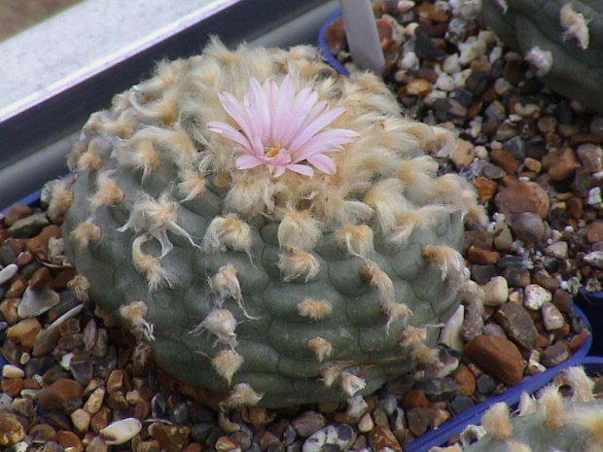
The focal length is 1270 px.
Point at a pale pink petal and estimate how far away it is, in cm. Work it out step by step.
Pixel: (282, 110)
Edges: (276, 140), (289, 75)
Span in pixels = √((289 - 276)² + (140 - 75)²) = 66 px
True span ≈ 1.1 cm
Distance = focal length × true span / span in pixels = 1270 × 1.1 / 66 = 21.2 cm
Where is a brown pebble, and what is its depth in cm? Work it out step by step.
Pixel: (496, 358)
Edges: (469, 342), (522, 372)
Span in pixels = √((522 - 469)² + (372 - 342)²) = 61 px
True span ≈ 1.2 cm
Distance = focal length × true span / span in pixels = 1270 × 1.2 / 61 = 25.0 cm
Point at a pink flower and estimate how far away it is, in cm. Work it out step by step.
Pixel: (281, 129)
Edges: (209, 121), (351, 141)
Span in pixels = √((351 - 209)² + (141 - 121)²) = 143 px
True span ≈ 2.5 cm
Distance = focal length × true span / span in pixels = 1270 × 2.5 / 143 = 22.2 cm
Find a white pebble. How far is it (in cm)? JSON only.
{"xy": [121, 431], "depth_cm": 23.8}
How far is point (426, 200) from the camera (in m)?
0.23
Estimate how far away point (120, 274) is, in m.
0.22
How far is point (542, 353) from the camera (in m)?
0.25
